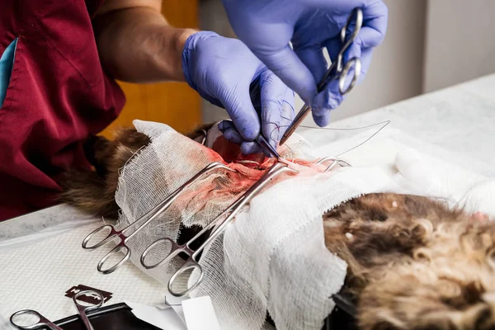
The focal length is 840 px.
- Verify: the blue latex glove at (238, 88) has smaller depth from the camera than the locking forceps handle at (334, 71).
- No
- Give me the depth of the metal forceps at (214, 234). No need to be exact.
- 0.83 meters
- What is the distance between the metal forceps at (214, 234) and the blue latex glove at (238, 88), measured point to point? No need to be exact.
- 0.23 meters
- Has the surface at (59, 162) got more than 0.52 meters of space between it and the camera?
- Yes
